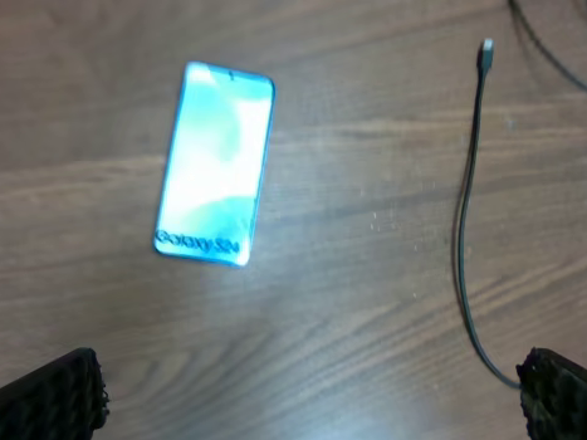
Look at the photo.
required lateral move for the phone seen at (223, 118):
left
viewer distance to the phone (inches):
13.1
